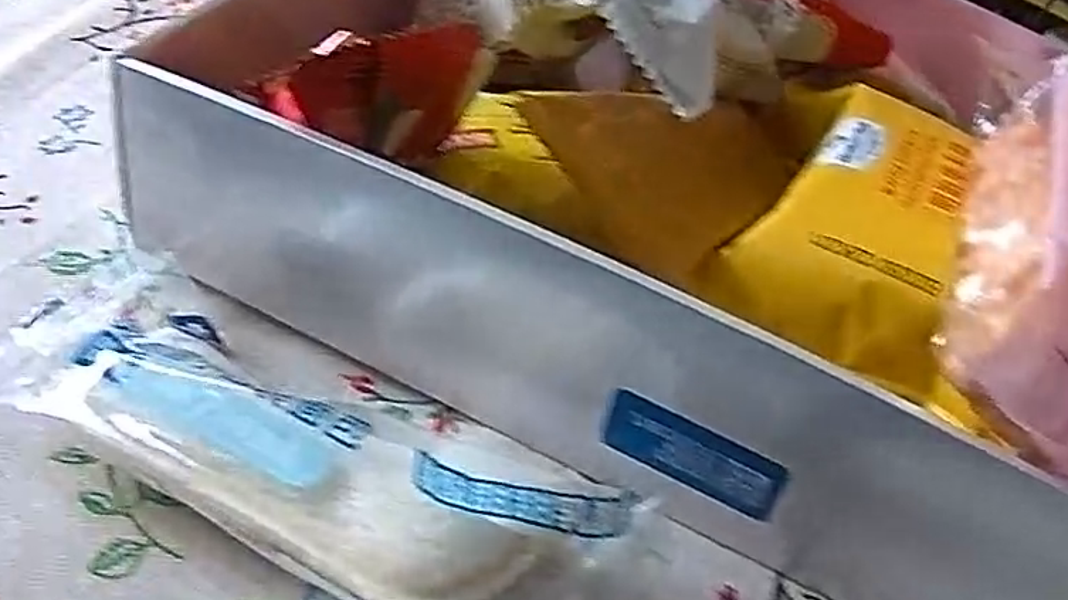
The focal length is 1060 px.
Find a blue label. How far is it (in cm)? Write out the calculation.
Location: (660, 437)
Endpoints: (609, 413), (778, 497)
Span in pixels = sqrt((778 - 609)^2 + (497 - 413)^2) = 189 px
Physical span ≈ 3.1 cm
Distance = focal length * physical span / span in pixels = 1060 * 3.1 / 189 = 17.4 cm
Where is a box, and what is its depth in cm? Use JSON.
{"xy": [769, 450], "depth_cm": 15.6}
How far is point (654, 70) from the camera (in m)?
0.192
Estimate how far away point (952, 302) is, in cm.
15.0
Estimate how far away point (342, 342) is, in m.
0.198
